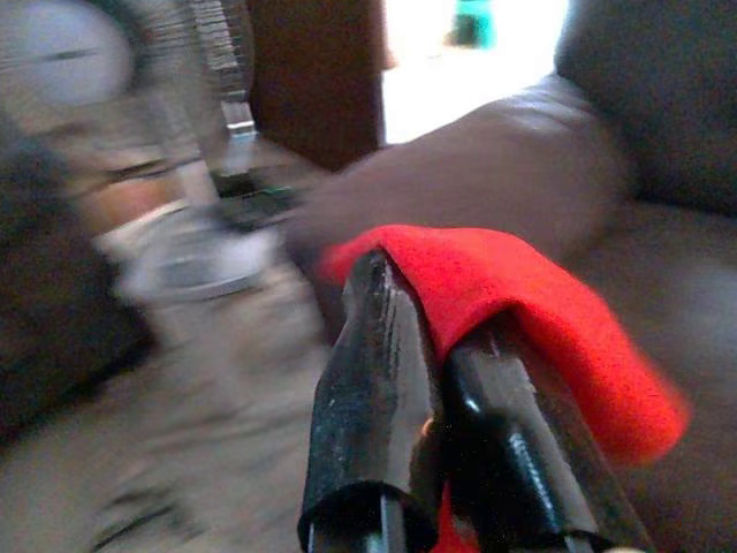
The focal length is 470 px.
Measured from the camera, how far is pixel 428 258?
76 mm

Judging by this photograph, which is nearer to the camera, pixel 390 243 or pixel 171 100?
pixel 390 243

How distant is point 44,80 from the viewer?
0.52 m

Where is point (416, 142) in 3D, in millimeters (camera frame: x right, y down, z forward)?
(70, -185, 710)

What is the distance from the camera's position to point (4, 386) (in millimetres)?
899

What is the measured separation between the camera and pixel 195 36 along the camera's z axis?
22.77 inches

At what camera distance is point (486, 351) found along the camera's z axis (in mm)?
60

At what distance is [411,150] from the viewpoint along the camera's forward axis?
0.68m

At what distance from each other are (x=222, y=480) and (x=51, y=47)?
0.77m

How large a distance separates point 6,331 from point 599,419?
3.546ft

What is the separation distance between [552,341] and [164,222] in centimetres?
90.8

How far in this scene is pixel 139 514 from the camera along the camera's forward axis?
87.7cm

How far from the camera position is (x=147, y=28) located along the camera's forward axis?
0.57 m

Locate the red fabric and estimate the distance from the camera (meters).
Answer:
(518, 300), 0.064 meters

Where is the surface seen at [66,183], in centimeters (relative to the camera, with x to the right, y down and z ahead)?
(-58.0, -15.3, 89.1)

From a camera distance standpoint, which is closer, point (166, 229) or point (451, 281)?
point (451, 281)
